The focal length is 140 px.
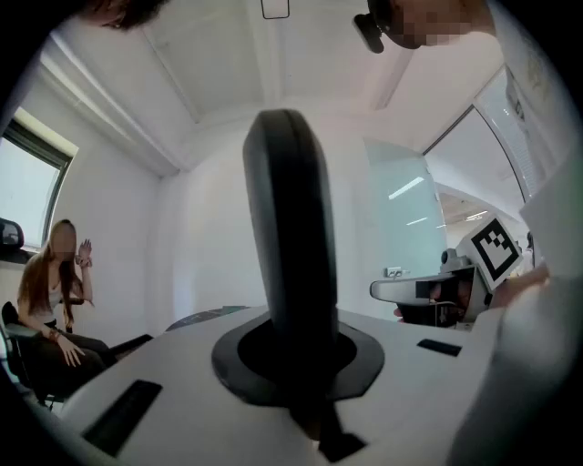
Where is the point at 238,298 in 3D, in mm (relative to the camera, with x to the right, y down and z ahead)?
(-429, 530, 1004)

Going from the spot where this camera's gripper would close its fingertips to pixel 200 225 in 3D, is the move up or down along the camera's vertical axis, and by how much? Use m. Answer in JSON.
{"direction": "up", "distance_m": 0.127}

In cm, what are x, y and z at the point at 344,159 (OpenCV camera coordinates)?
(49.5, -68.7, 114.3)

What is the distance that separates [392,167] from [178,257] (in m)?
2.252

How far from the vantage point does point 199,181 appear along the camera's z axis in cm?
120.3

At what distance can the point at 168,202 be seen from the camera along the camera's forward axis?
1.173 m

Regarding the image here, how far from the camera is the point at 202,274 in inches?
41.02

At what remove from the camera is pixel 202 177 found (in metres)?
1.210

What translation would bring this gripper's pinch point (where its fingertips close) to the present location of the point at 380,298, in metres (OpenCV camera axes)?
(0.104, 0.029, 0.037)

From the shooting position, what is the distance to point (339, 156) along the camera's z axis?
1.151 m

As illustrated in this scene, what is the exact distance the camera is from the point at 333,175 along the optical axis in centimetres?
112.1

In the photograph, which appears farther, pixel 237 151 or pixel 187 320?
pixel 237 151

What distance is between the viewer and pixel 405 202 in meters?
1.066

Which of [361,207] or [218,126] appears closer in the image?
[361,207]

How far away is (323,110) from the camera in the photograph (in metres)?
1.280

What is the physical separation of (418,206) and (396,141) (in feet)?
2.662

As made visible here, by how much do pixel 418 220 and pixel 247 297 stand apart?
168.5cm

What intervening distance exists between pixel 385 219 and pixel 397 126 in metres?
1.390

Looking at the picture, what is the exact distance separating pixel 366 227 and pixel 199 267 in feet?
4.793

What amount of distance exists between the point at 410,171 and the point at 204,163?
220.4cm

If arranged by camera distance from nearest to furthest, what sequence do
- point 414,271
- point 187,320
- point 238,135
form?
point 187,320 → point 414,271 → point 238,135

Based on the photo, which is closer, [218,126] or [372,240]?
[372,240]

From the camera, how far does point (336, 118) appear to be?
124.7 cm

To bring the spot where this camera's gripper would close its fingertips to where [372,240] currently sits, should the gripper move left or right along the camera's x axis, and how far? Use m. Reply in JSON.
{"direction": "right", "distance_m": 0.645}

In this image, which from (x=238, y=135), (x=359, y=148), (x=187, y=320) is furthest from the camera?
(x=238, y=135)

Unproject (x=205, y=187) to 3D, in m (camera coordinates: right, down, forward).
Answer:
(-0.845, -0.447, 1.186)

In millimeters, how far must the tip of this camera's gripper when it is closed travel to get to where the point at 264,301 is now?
1033
